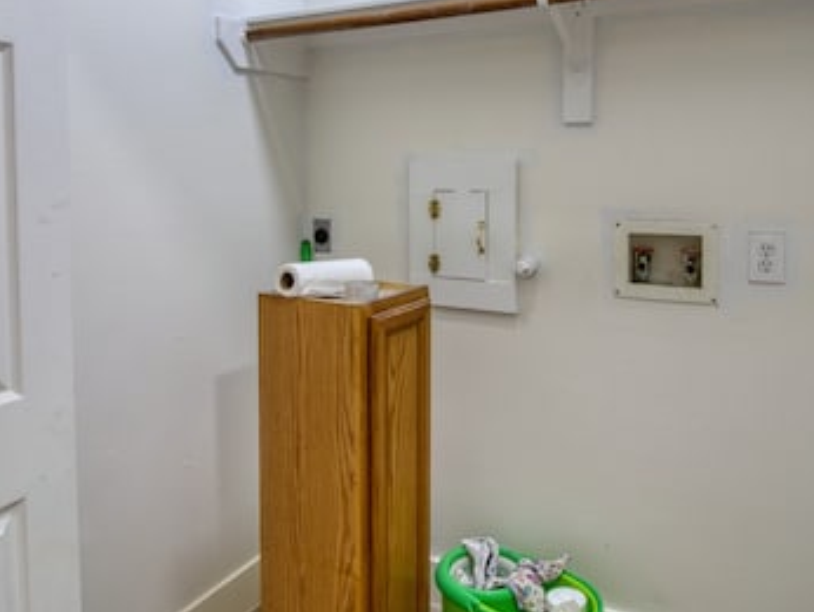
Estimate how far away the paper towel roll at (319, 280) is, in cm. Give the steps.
Opposite edges: (276, 278), (374, 278)
Actual size ≈ 24.1 cm
Apparent size = 374 - 276 = 98 px
Focal length ≈ 660 px
Distance from the camera = focal length · actual size / apparent size = 660 · 24.1 / 98 = 162.3 cm
